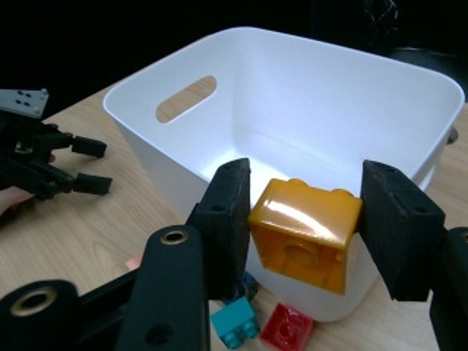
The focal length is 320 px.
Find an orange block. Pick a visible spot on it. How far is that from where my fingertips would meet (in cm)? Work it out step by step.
Where the fingertips would meet: pixel (304, 199), depth ≈ 11.2 cm
Orange block: pixel (303, 218), depth ≈ 9.8 cm
Forward = object depth - fingertip depth = 9.8 - 11.2 = -1.4 cm
Right of the fingertips ≈ -0.2 cm
Down from the fingertips ≈ 0.5 cm
Straight-line distance = √(forward² + right² + down²) = √((-1.4)² + (-0.2)² + 0.5²) = 1.5 cm
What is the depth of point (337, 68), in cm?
30.3
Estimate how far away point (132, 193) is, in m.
0.40
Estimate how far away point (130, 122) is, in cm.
30.4
